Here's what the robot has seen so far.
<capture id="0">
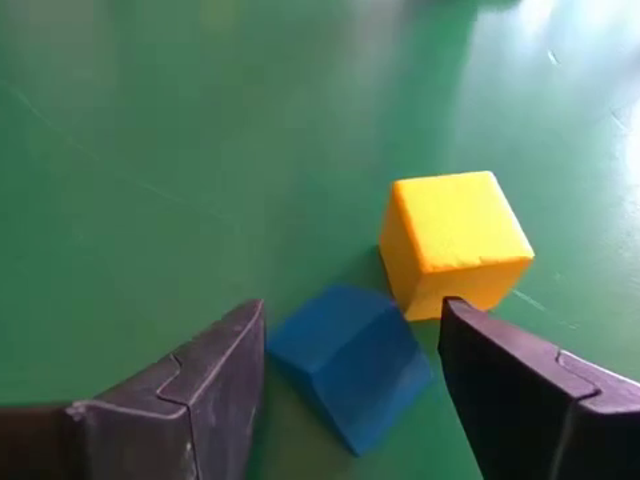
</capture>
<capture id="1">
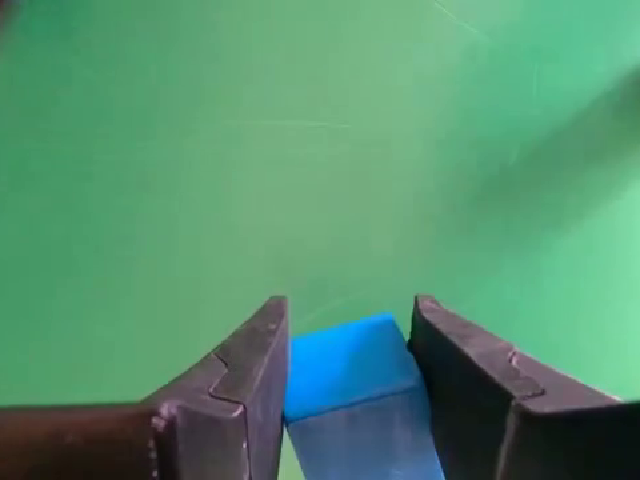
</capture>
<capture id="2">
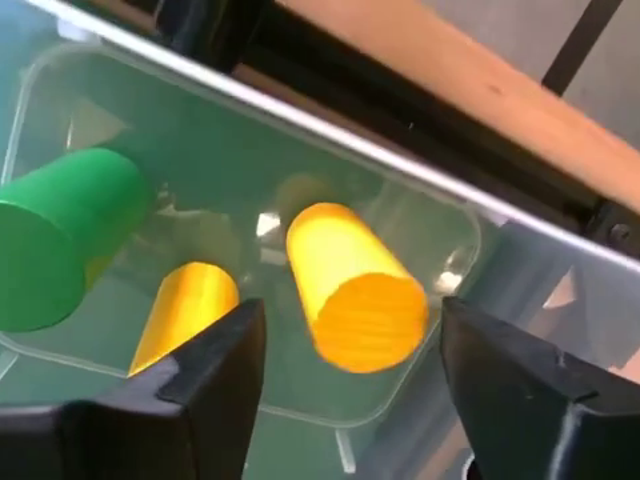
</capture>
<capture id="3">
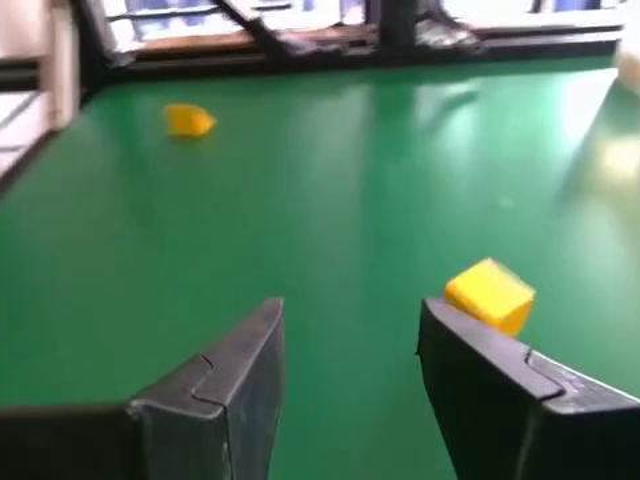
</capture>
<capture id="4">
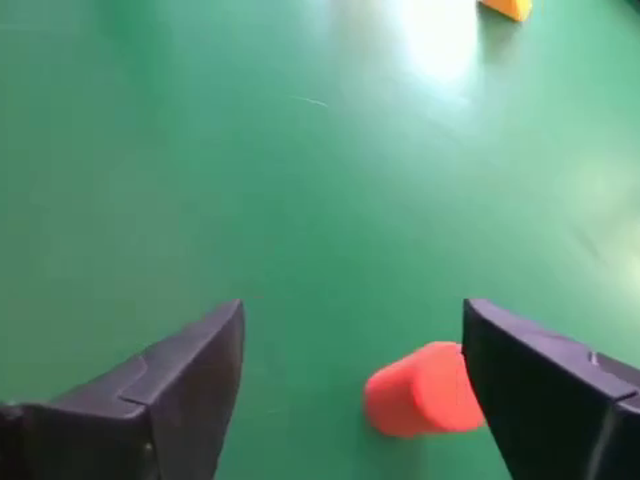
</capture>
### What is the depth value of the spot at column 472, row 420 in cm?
15.0 cm.

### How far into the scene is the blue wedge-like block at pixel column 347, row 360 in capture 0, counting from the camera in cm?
10.0 cm.

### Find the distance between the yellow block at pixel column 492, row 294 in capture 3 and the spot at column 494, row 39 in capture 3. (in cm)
43.2 cm.

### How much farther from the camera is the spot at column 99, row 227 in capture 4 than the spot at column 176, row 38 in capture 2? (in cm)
9.0 cm.

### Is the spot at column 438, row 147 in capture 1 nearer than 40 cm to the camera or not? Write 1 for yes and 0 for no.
1

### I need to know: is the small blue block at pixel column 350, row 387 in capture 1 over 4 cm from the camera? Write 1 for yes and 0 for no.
1

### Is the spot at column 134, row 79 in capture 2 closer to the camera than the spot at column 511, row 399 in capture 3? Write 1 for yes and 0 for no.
0

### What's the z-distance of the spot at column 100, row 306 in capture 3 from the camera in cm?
25.0 cm.

